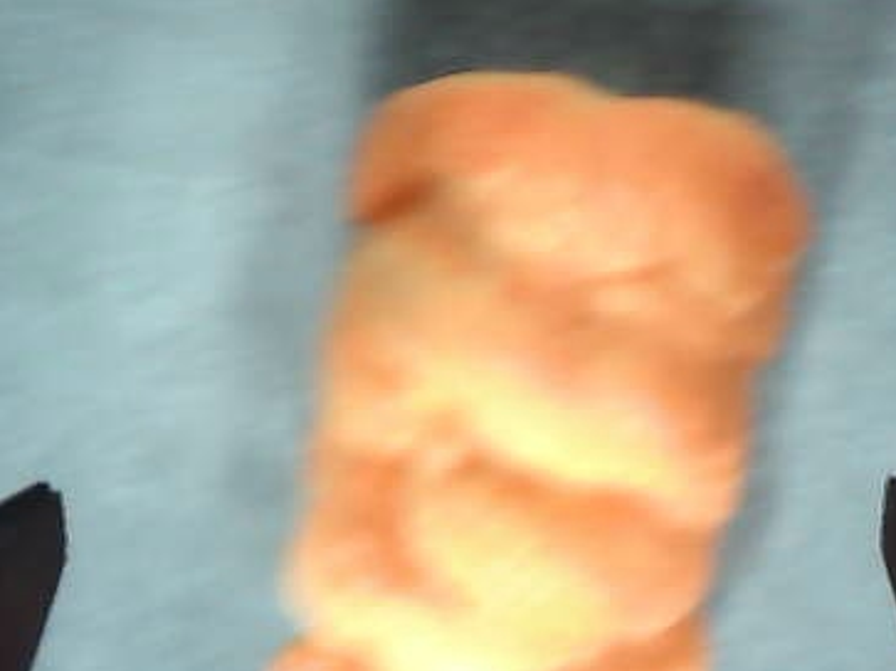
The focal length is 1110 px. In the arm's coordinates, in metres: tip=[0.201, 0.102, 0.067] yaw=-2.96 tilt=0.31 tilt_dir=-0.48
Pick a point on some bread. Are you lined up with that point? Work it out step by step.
Bread: at (526, 477)
Where the gripper would land: (491, 495)
Offset right in the picture ≈ 0.004 m
Offset up in the picture ≈ 0.002 m
Picture right, in the arm's axes = (cos(yaw), sin(yaw)) = (cos(-2.96), sin(-2.96)) = (-0.984, -0.181)
Picture up, in the arm's axes = (-sin(yaw), cos(yaw)) = (0.181, -0.984)
Move = offset right × picture right + offset up × picture up = 0.004 × (-0.984, -0.181) + 0.002 × (0.181, -0.984) = (-0.004, -0.003) m
New position = tip + move = (0.201, 0.102) + (-0.004, -0.003) = (0.197, 0.099) m
Length of the move = √((-0.004)² + (-0.003)²) = 0.005 m
Lined up (within 0.02 m)? 0.005 < 0.02, so yes
